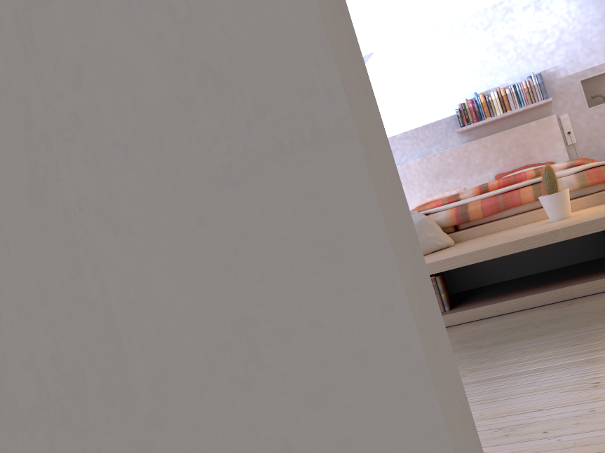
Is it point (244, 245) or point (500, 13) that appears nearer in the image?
point (244, 245)

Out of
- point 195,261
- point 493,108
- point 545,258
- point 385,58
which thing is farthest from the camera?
point 385,58

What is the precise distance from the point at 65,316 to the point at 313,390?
18.6 inches

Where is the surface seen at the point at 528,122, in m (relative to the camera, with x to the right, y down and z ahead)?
(2.17, -0.99, 5.96)

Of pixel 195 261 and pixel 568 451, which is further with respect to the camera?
pixel 568 451

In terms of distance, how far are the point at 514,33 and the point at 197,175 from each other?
579 centimetres

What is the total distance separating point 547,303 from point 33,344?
219 cm

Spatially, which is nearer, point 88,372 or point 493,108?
point 88,372

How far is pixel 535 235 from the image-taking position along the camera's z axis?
105 inches

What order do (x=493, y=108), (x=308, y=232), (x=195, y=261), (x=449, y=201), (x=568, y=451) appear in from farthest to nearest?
(x=493, y=108), (x=449, y=201), (x=568, y=451), (x=195, y=261), (x=308, y=232)

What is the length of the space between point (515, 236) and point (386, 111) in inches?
152

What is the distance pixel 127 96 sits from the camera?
3.34 ft

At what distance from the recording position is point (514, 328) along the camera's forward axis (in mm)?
2445

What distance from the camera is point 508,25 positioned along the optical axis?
6032 millimetres

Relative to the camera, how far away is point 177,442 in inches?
41.3

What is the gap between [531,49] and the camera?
5.98 metres

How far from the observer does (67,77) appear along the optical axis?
3.46ft

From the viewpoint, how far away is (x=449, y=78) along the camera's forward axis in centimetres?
627

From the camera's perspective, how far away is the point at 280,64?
925mm

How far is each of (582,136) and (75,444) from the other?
19.1 ft

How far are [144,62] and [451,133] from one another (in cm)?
563

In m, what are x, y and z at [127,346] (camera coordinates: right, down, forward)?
(-0.30, 0.21, 1.06)

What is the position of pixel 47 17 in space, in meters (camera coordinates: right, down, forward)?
(-0.43, -0.36, 1.06)
